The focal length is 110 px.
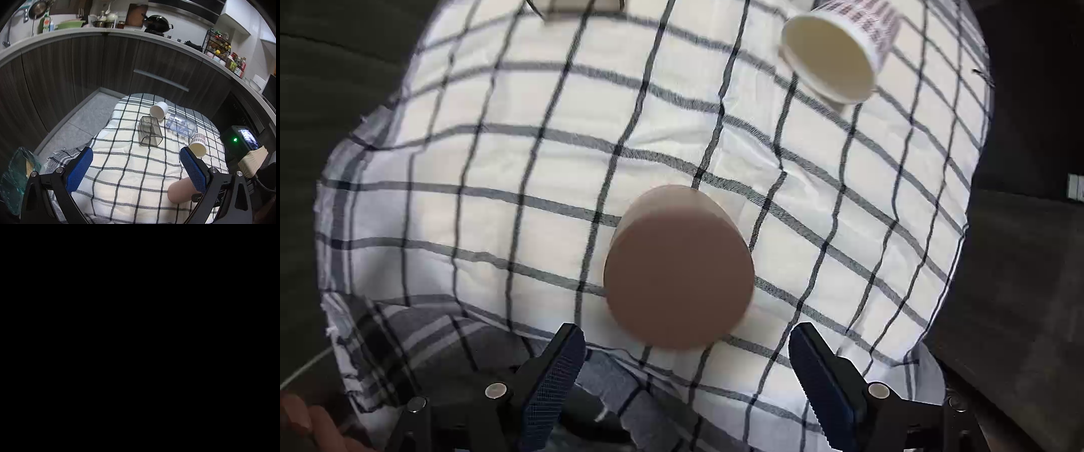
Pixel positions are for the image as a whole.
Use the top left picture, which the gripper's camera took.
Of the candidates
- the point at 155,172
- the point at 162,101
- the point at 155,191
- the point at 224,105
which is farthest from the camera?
the point at 224,105

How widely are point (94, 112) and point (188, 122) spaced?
0.949m

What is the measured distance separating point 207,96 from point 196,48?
1.719 ft

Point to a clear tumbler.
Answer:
(181, 125)

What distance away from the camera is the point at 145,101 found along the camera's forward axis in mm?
546

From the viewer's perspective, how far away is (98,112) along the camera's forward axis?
108.8 cm

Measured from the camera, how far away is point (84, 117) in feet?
3.265

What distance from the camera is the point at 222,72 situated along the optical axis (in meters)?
0.732

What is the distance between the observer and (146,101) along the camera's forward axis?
54.8cm

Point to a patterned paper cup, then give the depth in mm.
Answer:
(198,145), 320 mm

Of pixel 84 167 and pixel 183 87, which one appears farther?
pixel 183 87

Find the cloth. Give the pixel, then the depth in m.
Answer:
(120, 165), 0.276 m

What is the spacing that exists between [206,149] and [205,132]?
200 mm

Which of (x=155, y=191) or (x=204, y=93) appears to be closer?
(x=155, y=191)

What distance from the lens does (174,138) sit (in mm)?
398

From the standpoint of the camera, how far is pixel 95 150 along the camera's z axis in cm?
29.1

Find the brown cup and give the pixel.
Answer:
[179,192]

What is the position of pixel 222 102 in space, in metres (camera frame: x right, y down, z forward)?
(0.890, -0.116, 0.876)

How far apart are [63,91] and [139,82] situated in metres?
0.738

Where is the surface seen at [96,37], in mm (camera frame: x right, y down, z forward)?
(-379, -706, 779)

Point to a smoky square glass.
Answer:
(151, 132)

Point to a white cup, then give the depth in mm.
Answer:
(159, 110), 425 mm

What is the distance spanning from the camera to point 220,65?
2.293ft
